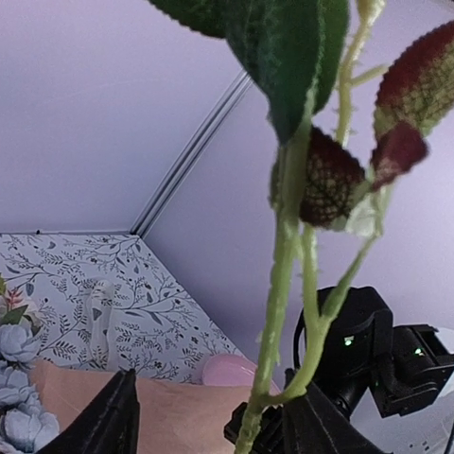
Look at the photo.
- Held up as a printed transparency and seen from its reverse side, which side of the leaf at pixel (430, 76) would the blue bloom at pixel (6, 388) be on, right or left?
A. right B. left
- A. right
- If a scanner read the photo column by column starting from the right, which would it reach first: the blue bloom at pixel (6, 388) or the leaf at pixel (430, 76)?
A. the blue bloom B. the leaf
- B. the leaf
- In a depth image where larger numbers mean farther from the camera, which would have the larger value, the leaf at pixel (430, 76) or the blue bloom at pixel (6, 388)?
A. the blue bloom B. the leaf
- A. the blue bloom
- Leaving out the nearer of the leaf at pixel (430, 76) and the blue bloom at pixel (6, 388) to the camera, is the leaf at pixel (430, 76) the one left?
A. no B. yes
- A. no
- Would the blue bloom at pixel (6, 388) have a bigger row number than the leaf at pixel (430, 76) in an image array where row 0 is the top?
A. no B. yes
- B. yes
